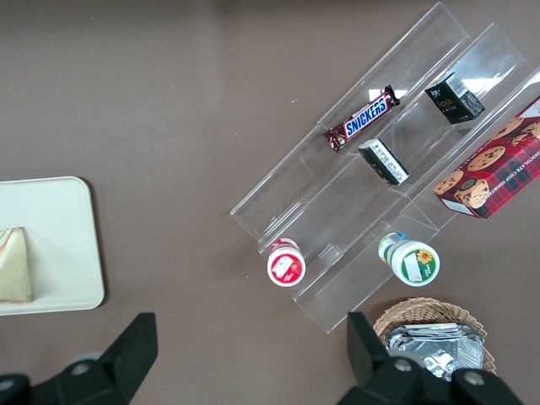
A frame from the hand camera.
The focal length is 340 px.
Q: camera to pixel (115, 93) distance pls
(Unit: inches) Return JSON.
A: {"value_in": 24.0}
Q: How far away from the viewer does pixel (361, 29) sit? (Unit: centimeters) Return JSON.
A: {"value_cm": 59.0}
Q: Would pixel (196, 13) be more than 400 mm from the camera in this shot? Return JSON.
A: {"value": true}
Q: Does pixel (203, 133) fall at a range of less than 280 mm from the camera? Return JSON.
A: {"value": false}
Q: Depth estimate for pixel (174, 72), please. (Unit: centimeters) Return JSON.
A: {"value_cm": 60.3}
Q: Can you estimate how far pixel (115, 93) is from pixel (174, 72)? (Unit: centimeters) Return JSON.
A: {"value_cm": 11.5}
